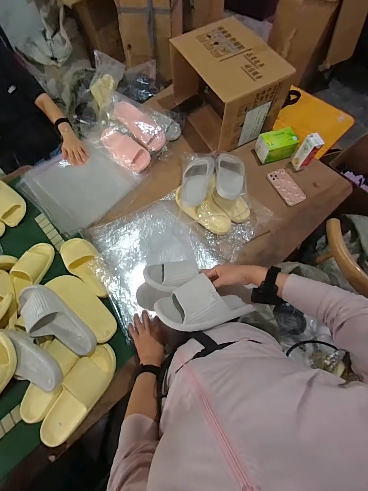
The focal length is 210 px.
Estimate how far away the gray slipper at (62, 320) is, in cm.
56.6
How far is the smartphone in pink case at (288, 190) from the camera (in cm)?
79.9
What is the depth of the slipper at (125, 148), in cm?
84.7
